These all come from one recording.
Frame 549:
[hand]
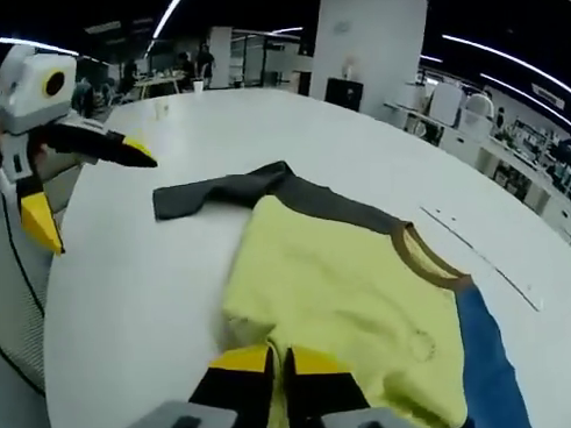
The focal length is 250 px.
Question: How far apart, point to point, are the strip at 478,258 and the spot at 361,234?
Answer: Approximately 21.7 centimetres

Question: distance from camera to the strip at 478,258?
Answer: Approximately 30.0 centimetres

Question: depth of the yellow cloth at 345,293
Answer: Approximately 22.0 centimetres

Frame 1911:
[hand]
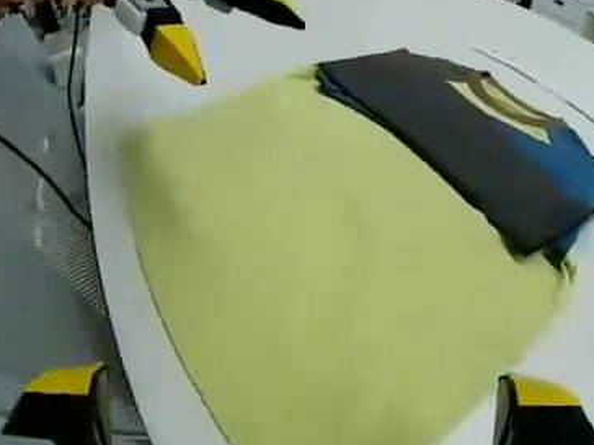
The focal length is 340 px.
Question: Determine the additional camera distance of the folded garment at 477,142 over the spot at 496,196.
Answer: Approximately 4.6 centimetres

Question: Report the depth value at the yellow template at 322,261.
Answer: Approximately 21.6 centimetres

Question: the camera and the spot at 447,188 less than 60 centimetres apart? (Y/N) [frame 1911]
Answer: Y

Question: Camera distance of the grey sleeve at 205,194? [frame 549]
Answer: Approximately 33.9 centimetres

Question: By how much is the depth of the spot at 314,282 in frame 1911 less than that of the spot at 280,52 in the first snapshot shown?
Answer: 515.0 centimetres

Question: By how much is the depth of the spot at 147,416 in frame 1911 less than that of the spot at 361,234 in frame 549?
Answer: 15.0 centimetres

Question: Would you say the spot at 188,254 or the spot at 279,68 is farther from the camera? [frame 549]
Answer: The spot at 279,68

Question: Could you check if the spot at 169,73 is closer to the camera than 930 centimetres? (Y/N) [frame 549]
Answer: Y

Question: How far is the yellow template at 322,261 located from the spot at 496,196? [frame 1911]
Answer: Approximately 14.9 centimetres

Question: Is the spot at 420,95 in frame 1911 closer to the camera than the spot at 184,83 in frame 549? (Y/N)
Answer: Y

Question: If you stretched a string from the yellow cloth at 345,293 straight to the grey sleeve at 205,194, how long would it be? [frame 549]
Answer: Approximately 23.4 centimetres

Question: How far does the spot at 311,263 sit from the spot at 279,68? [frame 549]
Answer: Approximately 656.4 centimetres

